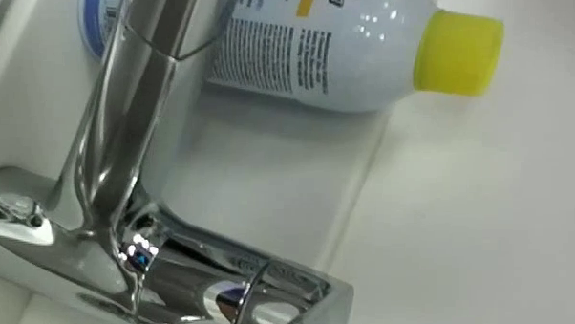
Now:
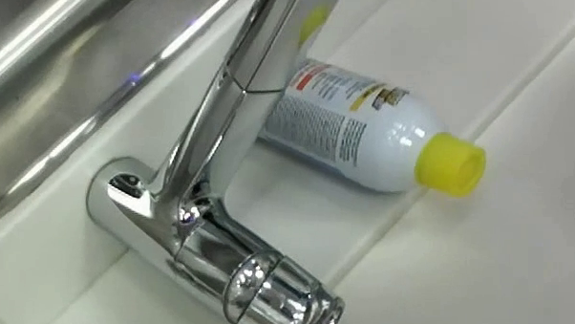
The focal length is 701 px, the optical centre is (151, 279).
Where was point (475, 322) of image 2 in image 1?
[540, 255]
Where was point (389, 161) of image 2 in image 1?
[371, 70]
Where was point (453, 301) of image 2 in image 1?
[500, 233]
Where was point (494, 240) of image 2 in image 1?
[522, 132]
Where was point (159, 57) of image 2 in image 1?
out of view
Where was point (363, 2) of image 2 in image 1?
out of view
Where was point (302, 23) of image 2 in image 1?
out of view
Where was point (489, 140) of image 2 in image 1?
out of view
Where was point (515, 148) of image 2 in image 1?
out of view
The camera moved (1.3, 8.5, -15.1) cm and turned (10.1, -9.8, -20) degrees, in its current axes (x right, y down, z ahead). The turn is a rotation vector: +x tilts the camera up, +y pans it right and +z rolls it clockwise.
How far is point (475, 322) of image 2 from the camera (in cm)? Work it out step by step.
Same point in image 1: (540, 255)
Lens distortion: small
With the camera's turn undone = (540, 255) rotated by (-10.1, 9.8, 20) degrees = (686, 561)
Parallax in y = 561 - 322 = 239 px
Pixels from centre = 561 - 279 = 282 px
Depth = (focal length * move down - pixels from centre * move ahead) / parallax = (701 * 8.5 - 282 * (-15.1)) / 239 = (5958.5 - (-4258.2)) / 239 = 10216.7 / 239 = 42.7 cm
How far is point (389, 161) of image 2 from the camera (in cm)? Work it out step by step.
Same point in image 1: (371, 70)
Lens distortion: small
With the camera's turn undone = (371, 70) rotated by (-10.1, 9.8, 20) degrees = (543, 298)
Parallax in x = 543 - 389 = 154 px
Pixels from centre = 543 - 151 = 392 px
Depth = (focal length * move right - pixels from centre * move ahead) / parallax = (701 * 1.3 - 392 * (-15.1)) / 154 = (911.3 - (-5919.2)) / 154 = 6830.5 / 154 = 44.4 cm
